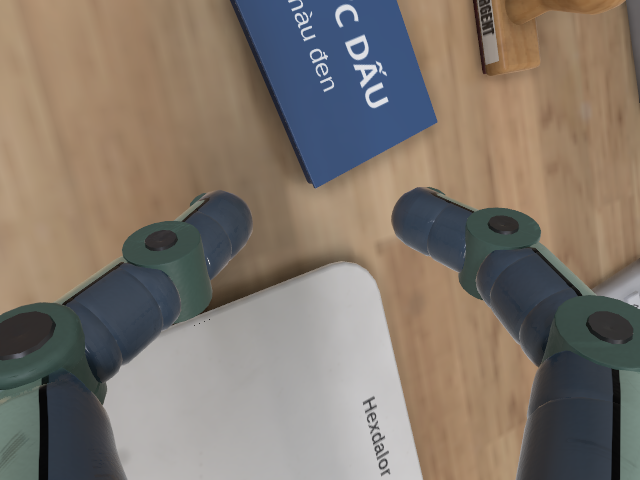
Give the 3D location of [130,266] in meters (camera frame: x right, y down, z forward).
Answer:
(-0.026, 0.004, 0.072)

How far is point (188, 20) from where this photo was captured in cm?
20.5

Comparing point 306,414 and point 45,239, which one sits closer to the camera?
point 45,239

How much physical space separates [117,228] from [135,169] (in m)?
0.023

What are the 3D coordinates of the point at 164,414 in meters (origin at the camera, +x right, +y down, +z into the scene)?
(-0.057, 0.064, 0.193)

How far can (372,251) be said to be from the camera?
255mm

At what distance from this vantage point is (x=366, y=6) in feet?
0.743

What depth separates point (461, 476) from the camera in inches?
11.61

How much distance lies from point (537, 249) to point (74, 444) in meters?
0.061

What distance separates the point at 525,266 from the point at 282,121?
6.69 inches

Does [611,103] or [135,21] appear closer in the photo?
[135,21]

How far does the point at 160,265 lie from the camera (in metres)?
0.073

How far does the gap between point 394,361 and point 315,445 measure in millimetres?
52

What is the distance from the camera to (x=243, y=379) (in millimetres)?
207

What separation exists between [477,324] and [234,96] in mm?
180

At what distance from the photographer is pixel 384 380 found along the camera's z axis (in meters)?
0.241

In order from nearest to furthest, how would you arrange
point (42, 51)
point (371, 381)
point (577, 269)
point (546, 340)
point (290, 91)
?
1. point (546, 340)
2. point (42, 51)
3. point (290, 91)
4. point (371, 381)
5. point (577, 269)

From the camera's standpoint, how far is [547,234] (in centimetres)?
31.6

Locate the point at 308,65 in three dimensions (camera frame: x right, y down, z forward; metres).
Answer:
(-0.005, -0.072, 0.215)

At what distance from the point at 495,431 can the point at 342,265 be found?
0.519 ft

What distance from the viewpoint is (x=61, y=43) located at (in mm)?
184

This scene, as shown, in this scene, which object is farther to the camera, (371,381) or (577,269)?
(577,269)

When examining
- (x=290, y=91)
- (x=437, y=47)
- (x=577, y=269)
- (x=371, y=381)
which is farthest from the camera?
(x=577, y=269)
